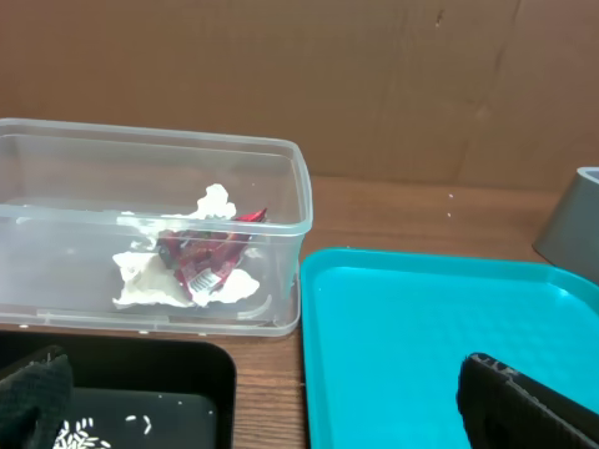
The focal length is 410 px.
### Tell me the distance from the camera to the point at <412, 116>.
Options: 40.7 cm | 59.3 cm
59.3 cm

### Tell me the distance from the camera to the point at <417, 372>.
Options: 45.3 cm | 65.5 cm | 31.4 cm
31.4 cm

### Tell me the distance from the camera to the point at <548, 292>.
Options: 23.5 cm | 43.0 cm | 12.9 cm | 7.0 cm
43.0 cm

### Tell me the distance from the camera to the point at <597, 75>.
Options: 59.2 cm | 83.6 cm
59.2 cm

